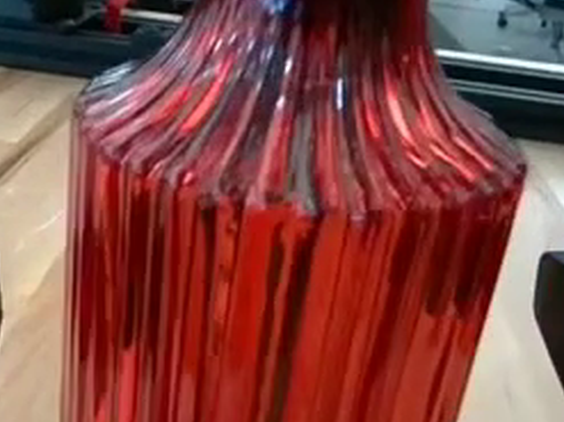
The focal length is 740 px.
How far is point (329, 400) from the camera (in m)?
0.081
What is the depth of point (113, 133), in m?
0.081
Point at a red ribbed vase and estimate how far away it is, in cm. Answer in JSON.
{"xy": [295, 213], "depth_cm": 7.2}
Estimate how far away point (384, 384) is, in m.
0.081
